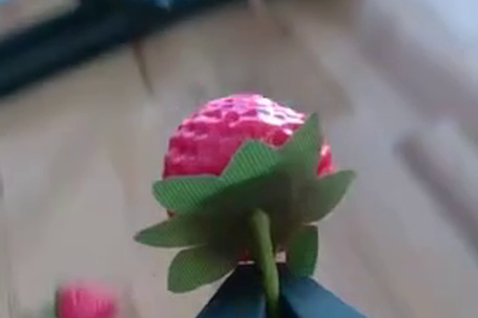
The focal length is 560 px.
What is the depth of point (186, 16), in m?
0.50
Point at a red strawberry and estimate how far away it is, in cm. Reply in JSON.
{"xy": [83, 298], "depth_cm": 32.2}
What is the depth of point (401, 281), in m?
0.31
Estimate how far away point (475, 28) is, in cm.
41.7
